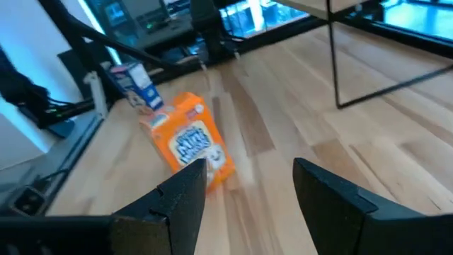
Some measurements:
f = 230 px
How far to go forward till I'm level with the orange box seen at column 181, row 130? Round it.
15 cm in the pointing direction.

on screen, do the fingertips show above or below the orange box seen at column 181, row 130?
In the frame, the fingertips are below the orange box seen at column 181, row 130.

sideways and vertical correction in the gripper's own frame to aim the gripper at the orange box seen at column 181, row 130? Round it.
It's 7 cm to the left and 4 cm down.

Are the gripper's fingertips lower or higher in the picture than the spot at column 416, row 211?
In the picture, the gripper's fingertips appear higher than the spot at column 416, row 211.

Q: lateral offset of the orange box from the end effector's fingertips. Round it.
From here, 7 cm to the left.

